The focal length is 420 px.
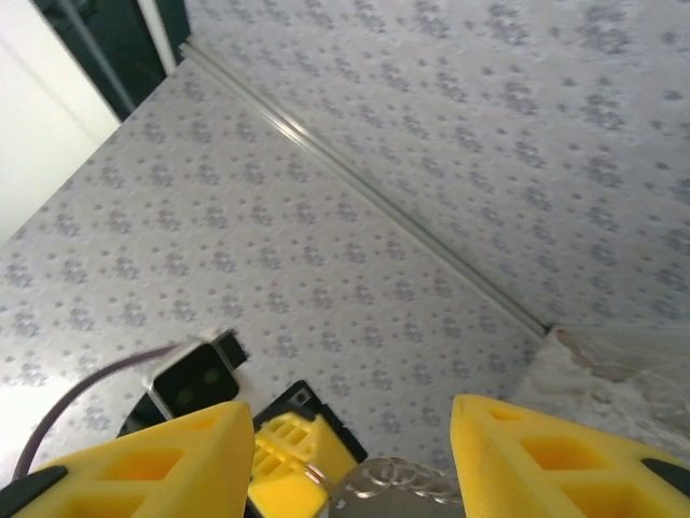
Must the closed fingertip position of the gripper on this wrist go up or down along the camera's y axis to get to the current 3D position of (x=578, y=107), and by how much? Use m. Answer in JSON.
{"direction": "up", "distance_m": 0.192}

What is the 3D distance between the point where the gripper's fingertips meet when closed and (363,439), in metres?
0.80

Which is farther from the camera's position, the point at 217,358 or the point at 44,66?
the point at 44,66

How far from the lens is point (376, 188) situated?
0.87 meters

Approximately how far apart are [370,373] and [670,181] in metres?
0.59

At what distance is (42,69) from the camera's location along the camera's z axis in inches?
80.11

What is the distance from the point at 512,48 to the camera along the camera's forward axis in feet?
1.37

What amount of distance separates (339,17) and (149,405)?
492mm

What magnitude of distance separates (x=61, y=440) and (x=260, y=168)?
600 millimetres

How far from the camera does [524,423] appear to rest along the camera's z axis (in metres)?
0.08

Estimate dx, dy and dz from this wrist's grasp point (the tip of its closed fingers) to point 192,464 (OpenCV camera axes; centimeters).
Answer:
(-2.5, -0.3, -2.8)

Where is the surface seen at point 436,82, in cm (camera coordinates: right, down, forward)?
(11.2, -22.1, 52.3)

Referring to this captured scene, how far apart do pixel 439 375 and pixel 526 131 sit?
544mm

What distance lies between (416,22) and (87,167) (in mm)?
648

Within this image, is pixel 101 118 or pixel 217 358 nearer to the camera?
pixel 217 358

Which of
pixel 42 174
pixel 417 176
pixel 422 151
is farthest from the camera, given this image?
pixel 42 174

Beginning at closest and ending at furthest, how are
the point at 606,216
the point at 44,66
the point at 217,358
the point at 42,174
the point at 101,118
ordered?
1. the point at 217,358
2. the point at 606,216
3. the point at 44,66
4. the point at 42,174
5. the point at 101,118

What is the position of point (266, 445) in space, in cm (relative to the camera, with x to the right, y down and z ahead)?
(-4.2, 9.8, 22.2)

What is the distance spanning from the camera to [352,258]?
0.87 metres

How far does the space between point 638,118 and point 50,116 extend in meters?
2.70

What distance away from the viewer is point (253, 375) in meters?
0.80

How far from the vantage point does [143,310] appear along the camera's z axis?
2.522ft

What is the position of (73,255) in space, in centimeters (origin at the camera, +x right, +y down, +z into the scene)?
(-49.3, -0.8, 75.4)

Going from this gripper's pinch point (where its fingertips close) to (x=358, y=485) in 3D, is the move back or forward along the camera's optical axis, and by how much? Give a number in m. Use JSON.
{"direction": "forward", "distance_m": 0.105}

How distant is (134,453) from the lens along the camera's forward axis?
0.07 m

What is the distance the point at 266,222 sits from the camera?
83.8 centimetres

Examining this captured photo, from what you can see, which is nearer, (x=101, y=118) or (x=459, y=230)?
(x=459, y=230)
